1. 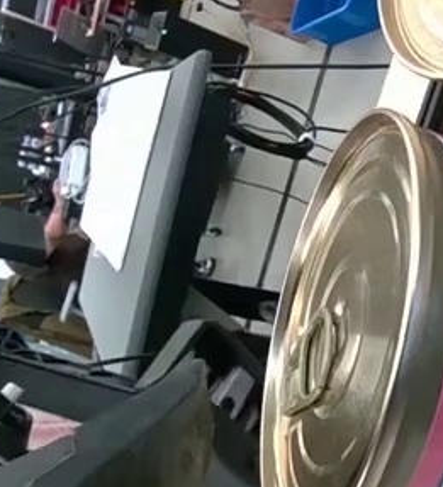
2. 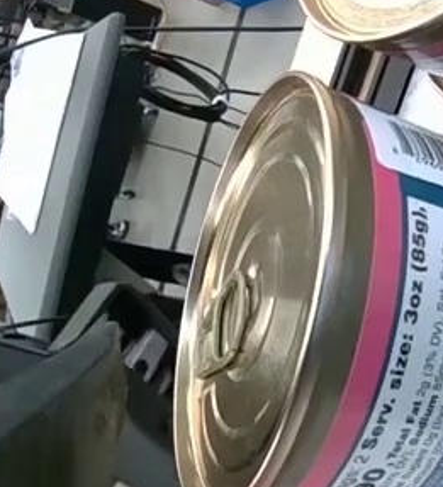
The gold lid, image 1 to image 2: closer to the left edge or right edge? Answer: left edge
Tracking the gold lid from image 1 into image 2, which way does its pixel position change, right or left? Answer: left
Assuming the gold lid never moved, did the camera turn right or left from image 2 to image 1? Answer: left
